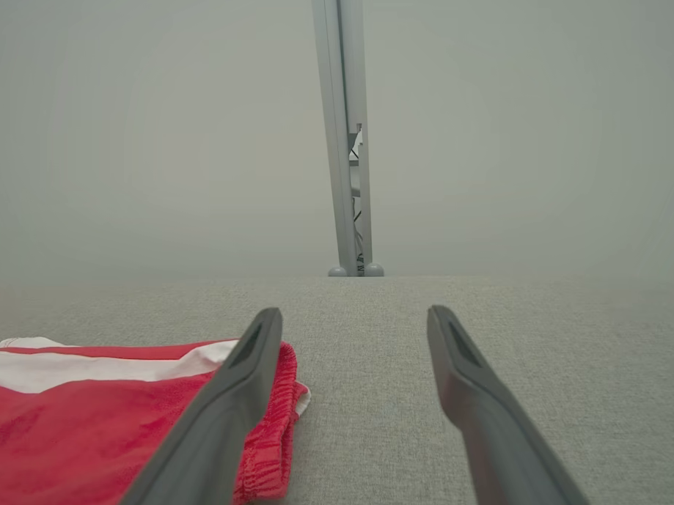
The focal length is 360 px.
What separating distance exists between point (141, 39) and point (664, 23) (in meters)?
0.800

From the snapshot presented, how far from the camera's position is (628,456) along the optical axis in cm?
18.3

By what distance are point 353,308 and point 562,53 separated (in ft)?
1.697

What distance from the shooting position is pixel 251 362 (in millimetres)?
82

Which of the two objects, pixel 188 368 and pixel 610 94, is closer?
pixel 188 368

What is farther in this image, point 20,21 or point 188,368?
point 20,21

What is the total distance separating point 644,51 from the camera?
52.6 cm

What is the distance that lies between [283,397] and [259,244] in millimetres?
552

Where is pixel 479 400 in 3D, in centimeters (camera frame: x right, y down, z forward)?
(2.9, 3.1, 7.1)

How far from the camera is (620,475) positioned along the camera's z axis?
0.567ft

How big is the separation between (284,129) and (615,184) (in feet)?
1.883

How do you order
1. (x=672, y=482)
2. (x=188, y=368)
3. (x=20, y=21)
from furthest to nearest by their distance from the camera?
(x=20, y=21) > (x=188, y=368) > (x=672, y=482)

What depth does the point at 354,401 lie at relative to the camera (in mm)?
235

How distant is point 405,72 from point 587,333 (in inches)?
18.89

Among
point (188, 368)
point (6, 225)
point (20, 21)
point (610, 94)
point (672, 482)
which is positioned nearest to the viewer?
point (672, 482)

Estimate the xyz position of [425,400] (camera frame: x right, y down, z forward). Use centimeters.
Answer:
(5.9, 9.9, 23.1)

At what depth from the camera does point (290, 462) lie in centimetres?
19.4

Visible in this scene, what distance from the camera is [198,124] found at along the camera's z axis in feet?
2.171

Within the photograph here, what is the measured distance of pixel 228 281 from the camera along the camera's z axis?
0.436m

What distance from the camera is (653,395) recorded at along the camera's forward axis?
22.1cm

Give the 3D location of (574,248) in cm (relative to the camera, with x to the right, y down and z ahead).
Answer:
(44.0, -0.9, 65.3)

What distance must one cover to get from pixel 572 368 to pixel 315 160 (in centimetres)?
52.2
